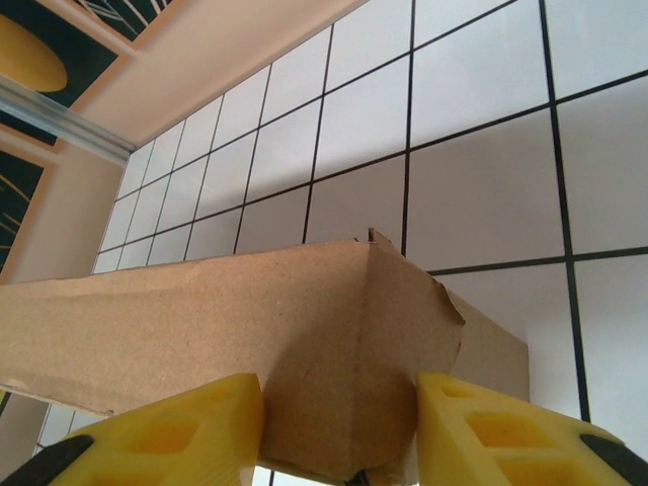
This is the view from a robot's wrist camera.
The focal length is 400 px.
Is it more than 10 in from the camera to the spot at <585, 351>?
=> nope
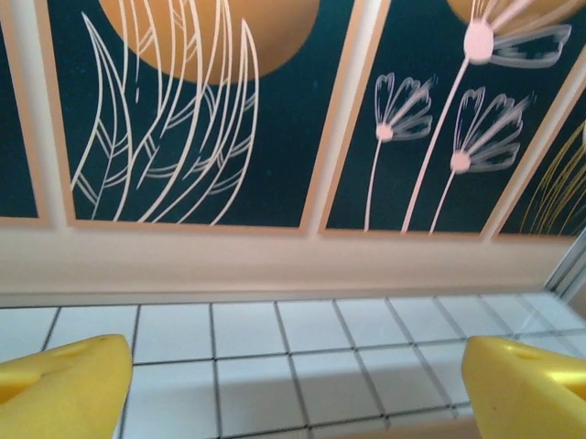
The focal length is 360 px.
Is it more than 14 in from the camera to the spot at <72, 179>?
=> yep
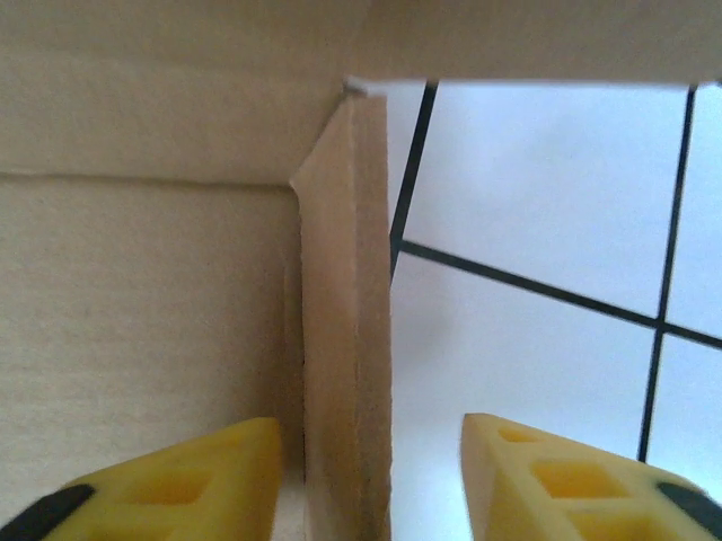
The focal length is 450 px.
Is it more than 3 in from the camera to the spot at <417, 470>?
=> yep
